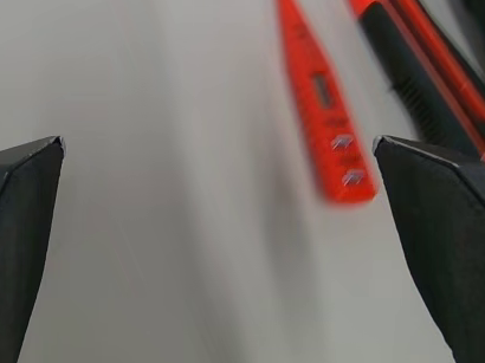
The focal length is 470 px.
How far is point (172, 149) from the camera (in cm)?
16.4
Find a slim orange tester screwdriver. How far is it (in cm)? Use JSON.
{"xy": [347, 183], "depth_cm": 16.5}
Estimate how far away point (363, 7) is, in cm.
21.2
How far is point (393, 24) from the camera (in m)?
0.20
